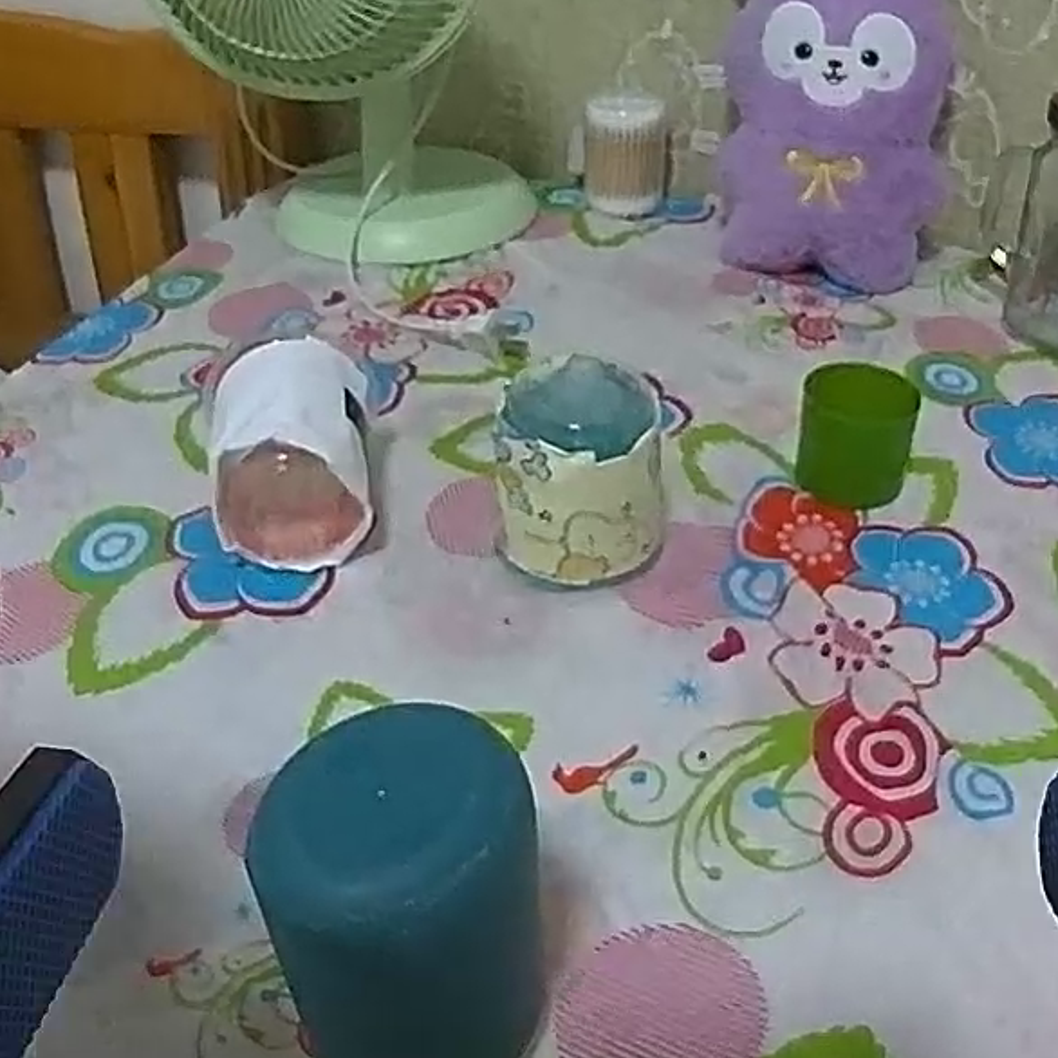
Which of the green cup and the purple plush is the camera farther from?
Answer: the purple plush
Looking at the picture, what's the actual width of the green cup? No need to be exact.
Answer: about 2 inches
